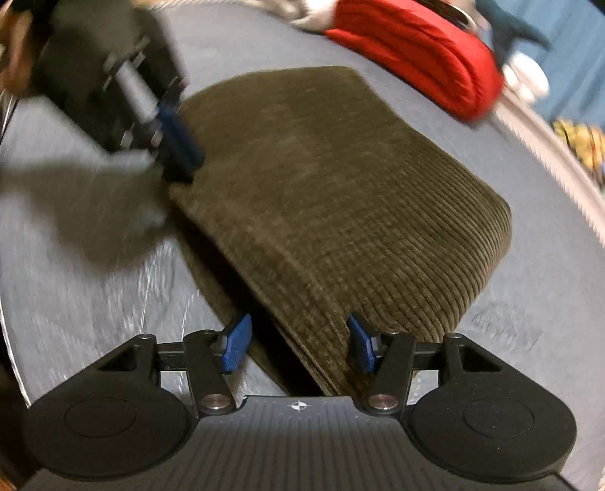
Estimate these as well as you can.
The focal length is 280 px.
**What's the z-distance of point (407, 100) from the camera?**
Close to 59.9 centimetres.

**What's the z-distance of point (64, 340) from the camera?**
Close to 15.1 centimetres.

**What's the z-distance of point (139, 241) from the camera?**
Close to 21.1 centimetres.

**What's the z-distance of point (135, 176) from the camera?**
Close to 24.4 centimetres.

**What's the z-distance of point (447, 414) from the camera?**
Close to 5.0 centimetres.

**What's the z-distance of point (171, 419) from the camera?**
Close to 4.9 centimetres.

